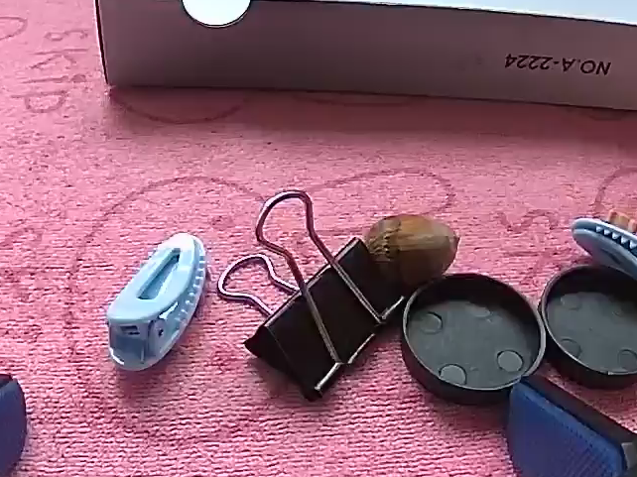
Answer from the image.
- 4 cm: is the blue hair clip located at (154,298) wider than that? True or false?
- false
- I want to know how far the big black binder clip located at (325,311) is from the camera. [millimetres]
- roughly 162 mm
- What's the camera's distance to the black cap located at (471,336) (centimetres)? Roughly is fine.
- roughly 17 cm
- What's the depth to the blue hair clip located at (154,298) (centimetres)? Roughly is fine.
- roughly 17 cm
